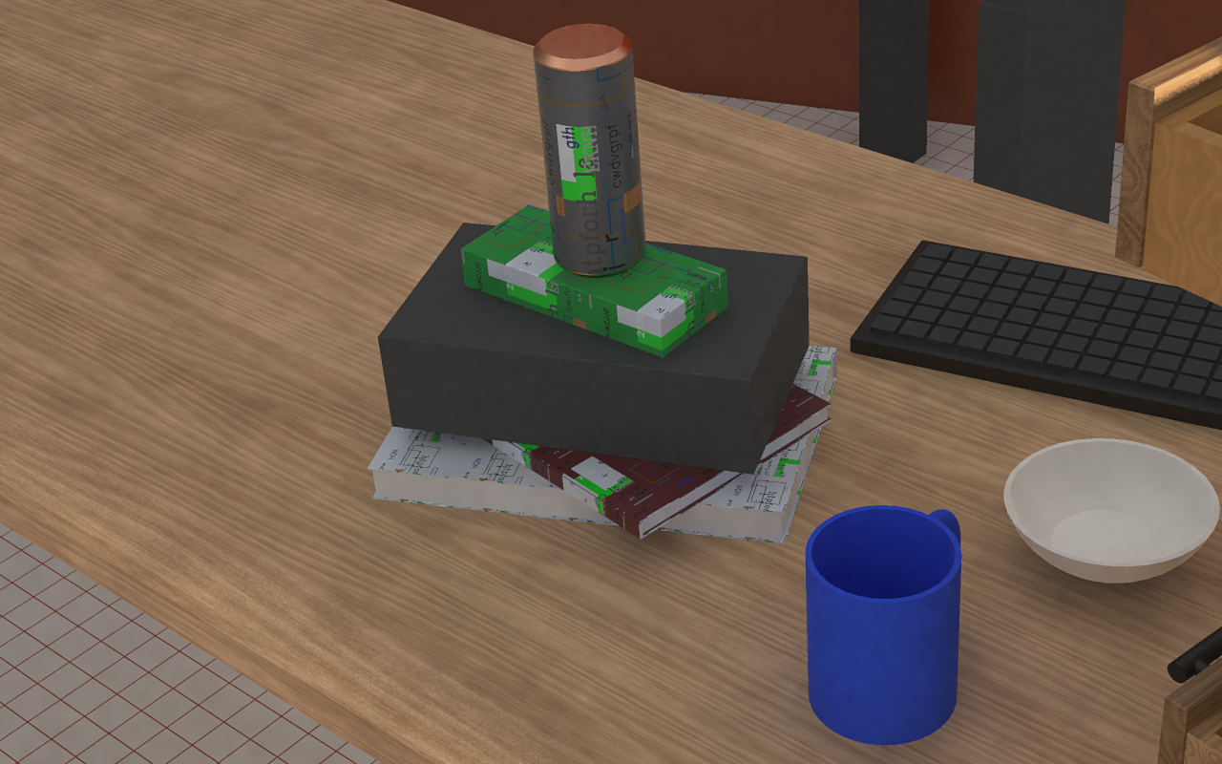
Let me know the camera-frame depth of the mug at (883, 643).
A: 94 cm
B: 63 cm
A

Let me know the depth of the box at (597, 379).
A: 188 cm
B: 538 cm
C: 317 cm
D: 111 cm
D

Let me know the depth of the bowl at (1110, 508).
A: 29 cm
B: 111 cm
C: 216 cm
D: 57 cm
B

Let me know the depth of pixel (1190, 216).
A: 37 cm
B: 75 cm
B

